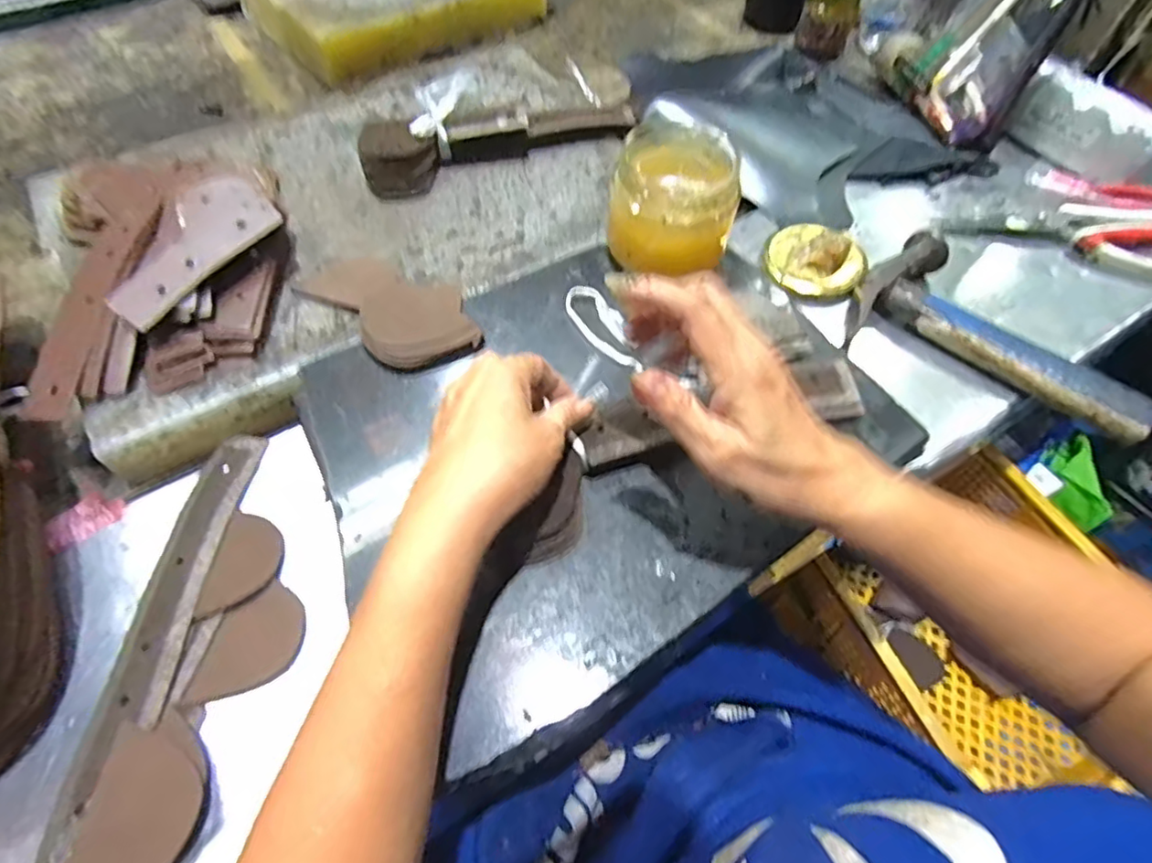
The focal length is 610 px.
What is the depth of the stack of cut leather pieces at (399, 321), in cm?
41.5
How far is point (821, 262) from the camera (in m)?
0.470
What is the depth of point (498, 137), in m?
0.493
